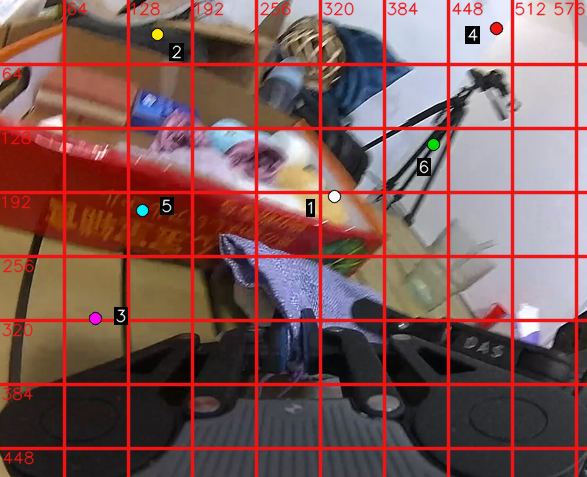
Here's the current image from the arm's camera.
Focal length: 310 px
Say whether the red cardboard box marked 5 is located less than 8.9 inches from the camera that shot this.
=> Yes
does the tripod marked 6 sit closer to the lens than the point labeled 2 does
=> No
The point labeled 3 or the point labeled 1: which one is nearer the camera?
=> The point labeled 3
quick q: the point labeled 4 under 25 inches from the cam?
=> No
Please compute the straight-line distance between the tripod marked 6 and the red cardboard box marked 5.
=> 41.3 inches
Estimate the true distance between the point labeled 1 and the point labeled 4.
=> 56.9 inches
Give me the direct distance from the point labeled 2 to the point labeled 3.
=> 13.6 inches
